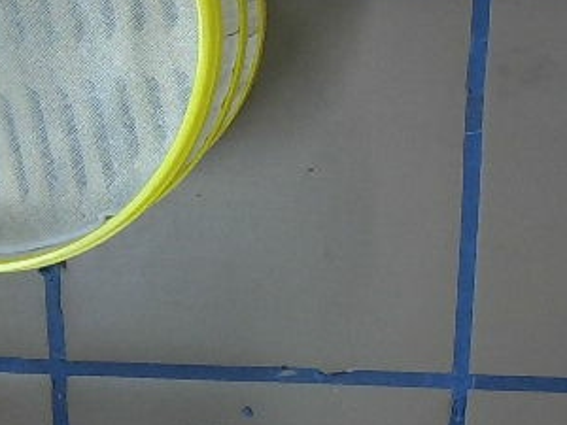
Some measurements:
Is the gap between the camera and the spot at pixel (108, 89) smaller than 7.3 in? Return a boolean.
false
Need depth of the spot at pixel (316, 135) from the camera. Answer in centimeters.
Maybe 50.4 cm.
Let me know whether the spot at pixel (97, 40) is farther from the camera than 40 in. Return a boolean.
false
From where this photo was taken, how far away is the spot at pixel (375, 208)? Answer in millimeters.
512 mm, roughly.
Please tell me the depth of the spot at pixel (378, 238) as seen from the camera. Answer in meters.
About 0.517 m.
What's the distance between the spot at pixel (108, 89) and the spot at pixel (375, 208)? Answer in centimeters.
Looks like 17.2 cm.
